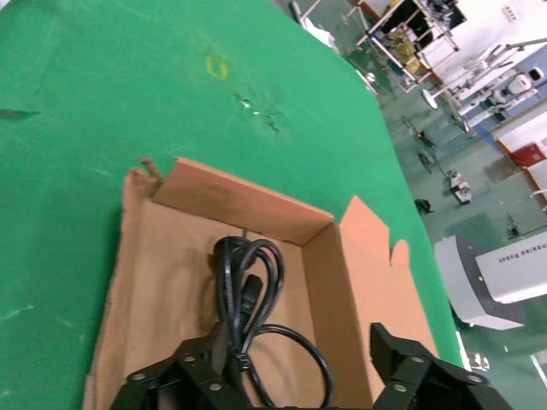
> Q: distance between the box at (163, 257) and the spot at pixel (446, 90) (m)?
About 6.05 metres
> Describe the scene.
An open cardboard box holding a bundled black cable sits on a green surface, with two black gripper fingers at the bottom edge. In the background, tilted in view, is a room with a greyish-green floor, metal frames and assorted equipment.
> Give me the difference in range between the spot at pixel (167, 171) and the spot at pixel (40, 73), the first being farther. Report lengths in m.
About 0.06 metres
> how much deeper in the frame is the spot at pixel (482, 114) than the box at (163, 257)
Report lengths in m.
About 4.92 metres
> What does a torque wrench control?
How tightly a fastener is turned
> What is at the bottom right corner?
It is a black gripper finger.
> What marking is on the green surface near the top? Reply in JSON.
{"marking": "small yellow mark", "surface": "green"}
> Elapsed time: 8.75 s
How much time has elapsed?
The elapsed time is 8.75 s.
